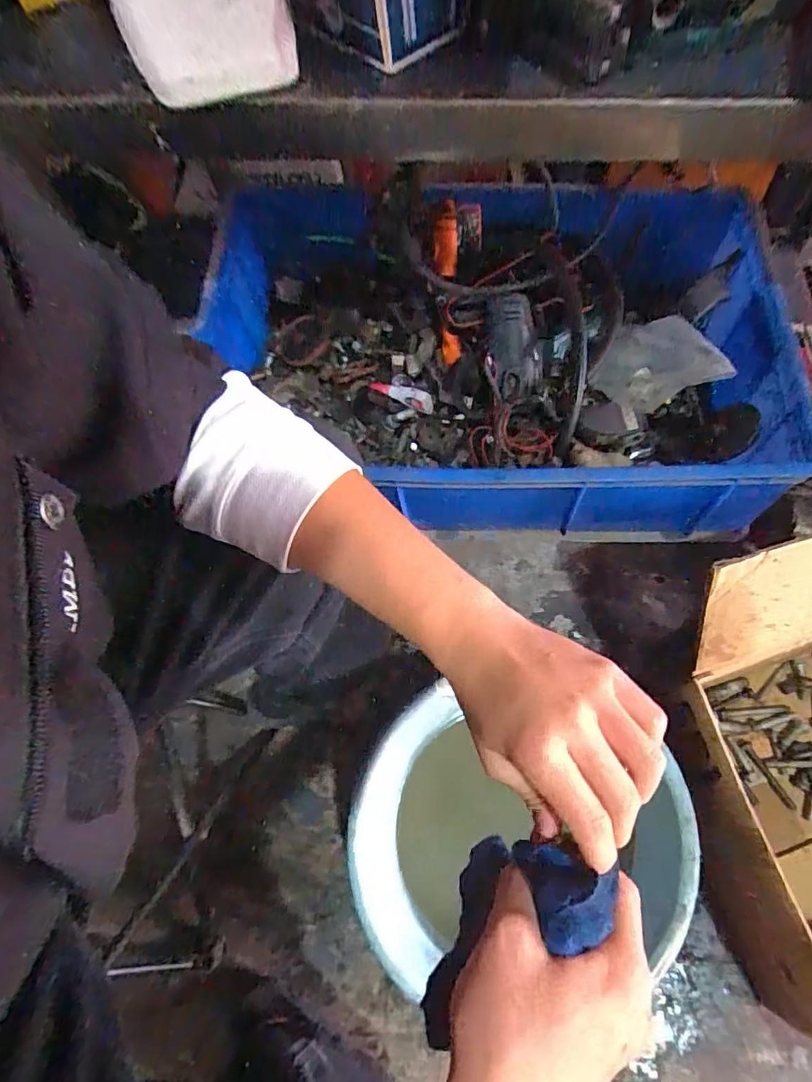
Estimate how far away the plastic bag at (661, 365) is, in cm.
62.9
